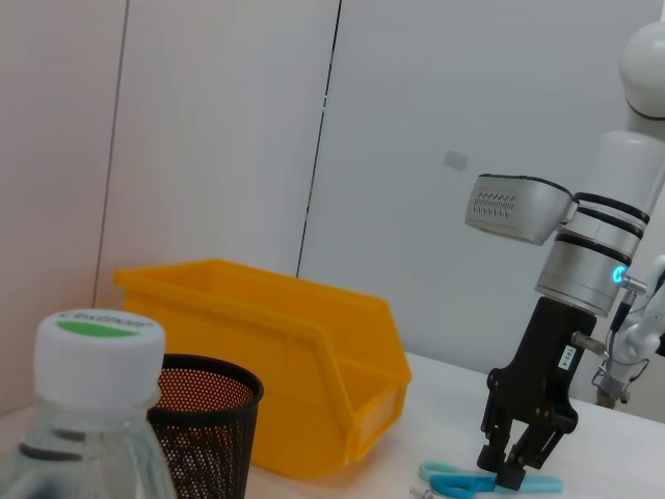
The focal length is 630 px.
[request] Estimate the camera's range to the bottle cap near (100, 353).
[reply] about 15.4 cm
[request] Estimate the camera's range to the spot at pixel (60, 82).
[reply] about 47.7 cm
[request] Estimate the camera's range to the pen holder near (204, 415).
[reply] about 30.1 cm
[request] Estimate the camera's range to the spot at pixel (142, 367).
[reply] about 16.1 cm
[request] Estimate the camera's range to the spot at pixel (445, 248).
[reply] about 84.9 cm
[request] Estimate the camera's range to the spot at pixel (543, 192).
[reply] about 45.0 cm
